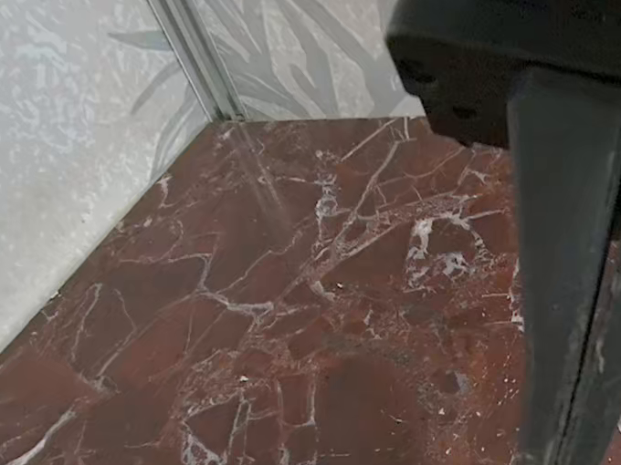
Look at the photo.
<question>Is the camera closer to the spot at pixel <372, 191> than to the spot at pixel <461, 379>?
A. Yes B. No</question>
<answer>B</answer>
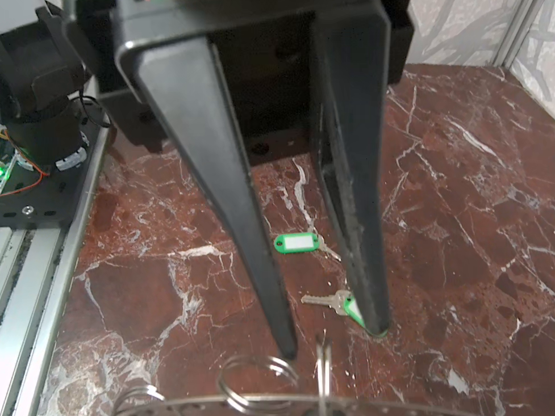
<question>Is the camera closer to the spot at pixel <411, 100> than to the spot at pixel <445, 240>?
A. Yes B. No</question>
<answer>B</answer>
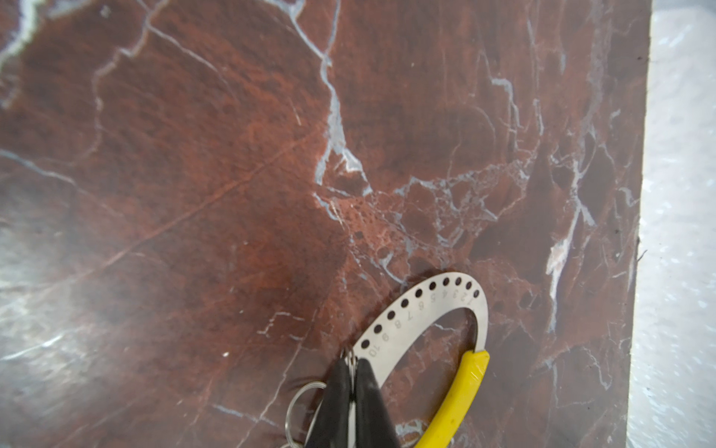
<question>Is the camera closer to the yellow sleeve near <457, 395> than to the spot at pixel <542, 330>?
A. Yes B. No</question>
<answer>A</answer>
